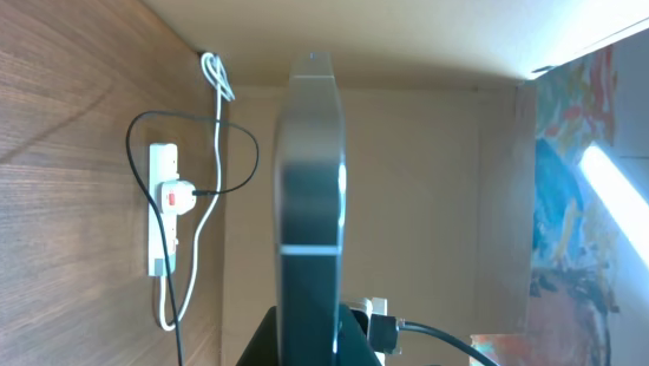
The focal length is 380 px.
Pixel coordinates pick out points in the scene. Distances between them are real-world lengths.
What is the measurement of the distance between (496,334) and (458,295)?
0.140m

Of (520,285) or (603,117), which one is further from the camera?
(603,117)

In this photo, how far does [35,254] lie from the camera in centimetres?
34.1

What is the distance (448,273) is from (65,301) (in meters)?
0.822

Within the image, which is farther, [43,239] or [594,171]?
[594,171]

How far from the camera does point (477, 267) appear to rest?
3.144ft

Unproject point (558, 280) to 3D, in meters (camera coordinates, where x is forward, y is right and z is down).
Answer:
(2.348, 1.416, 0.590)

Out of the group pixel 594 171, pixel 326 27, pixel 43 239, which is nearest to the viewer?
pixel 43 239

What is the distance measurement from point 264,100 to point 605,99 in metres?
2.337

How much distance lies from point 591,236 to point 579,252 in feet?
0.379

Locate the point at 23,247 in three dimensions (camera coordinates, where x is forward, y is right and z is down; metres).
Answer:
(0.325, -0.269, 0.057)

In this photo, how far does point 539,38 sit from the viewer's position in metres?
0.663

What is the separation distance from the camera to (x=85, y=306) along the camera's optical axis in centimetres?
41.5

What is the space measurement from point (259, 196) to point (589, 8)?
29.17 inches

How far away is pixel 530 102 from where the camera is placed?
3.109 ft

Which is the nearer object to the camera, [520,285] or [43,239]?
[43,239]

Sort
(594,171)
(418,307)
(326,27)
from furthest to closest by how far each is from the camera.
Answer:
(594,171) > (418,307) > (326,27)

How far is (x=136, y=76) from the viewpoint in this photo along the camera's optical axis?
1.684 ft

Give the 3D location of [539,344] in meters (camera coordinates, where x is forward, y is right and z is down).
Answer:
(2.330, 1.299, 0.974)

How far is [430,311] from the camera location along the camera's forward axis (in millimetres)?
957

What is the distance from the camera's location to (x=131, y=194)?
508 millimetres

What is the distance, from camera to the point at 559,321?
91.89 inches

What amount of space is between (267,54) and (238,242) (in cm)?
47.5
